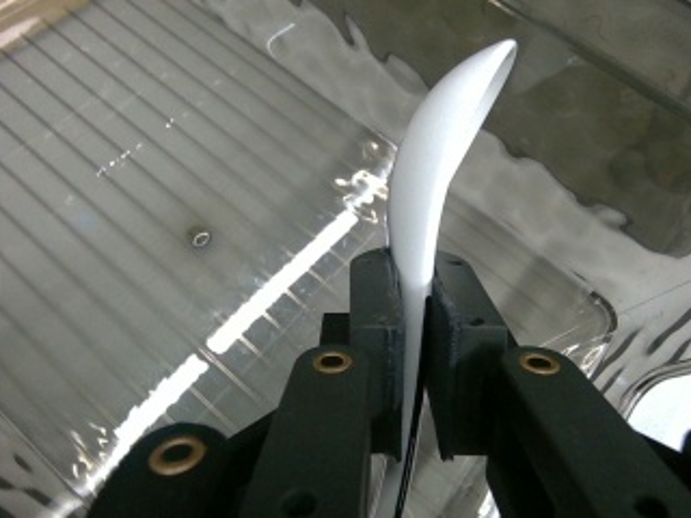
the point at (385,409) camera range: 0.08 m
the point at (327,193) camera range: 0.17 m
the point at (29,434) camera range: 0.14 m
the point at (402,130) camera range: 0.18 m
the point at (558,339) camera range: 0.15 m
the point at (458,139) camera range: 0.10 m
